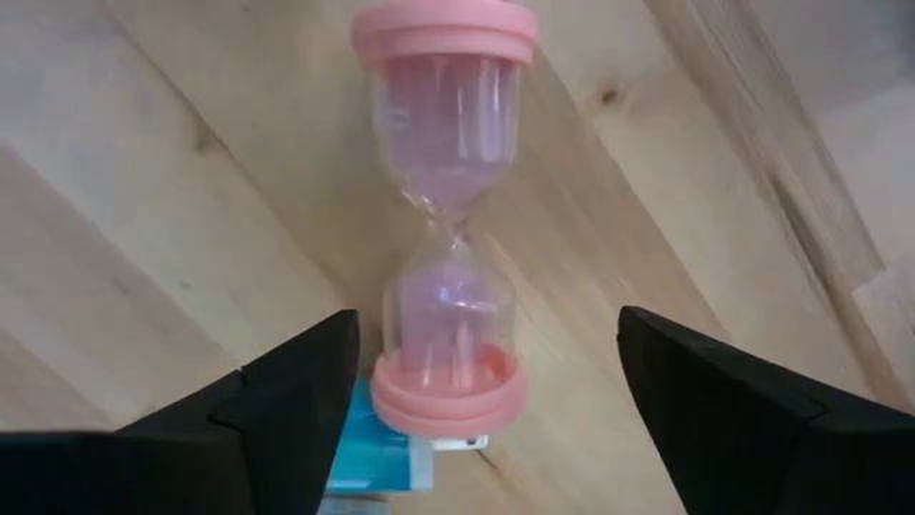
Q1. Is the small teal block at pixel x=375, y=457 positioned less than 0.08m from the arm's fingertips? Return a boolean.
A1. True

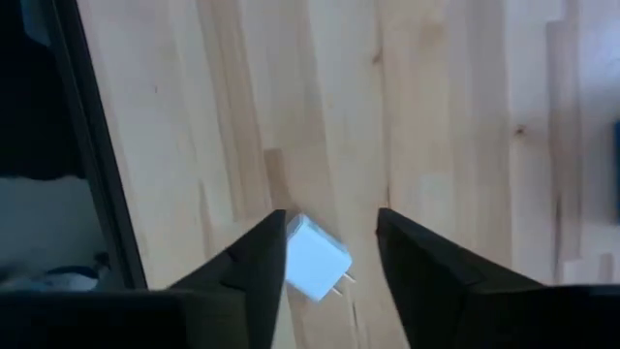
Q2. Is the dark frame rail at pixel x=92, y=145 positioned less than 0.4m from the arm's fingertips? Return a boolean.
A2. True

